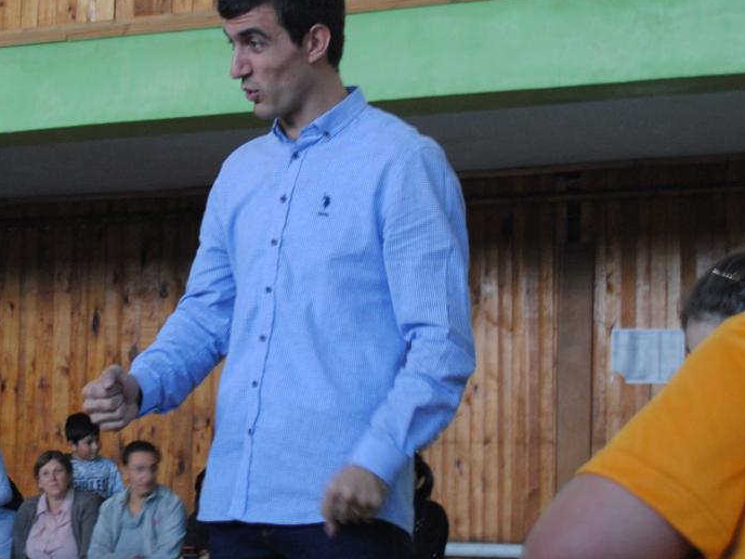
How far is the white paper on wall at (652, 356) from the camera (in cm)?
850.8
